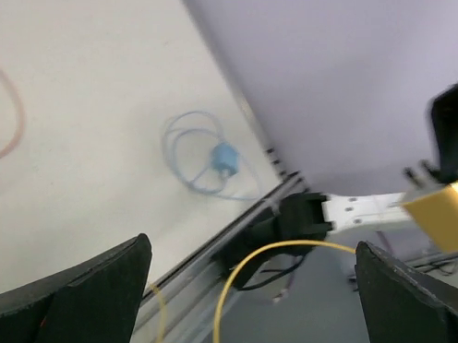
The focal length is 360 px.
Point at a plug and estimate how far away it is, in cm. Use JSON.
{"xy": [223, 155], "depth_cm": 62.4}
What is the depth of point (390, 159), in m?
0.761
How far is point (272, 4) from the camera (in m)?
0.739
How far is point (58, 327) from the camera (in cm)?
8.5
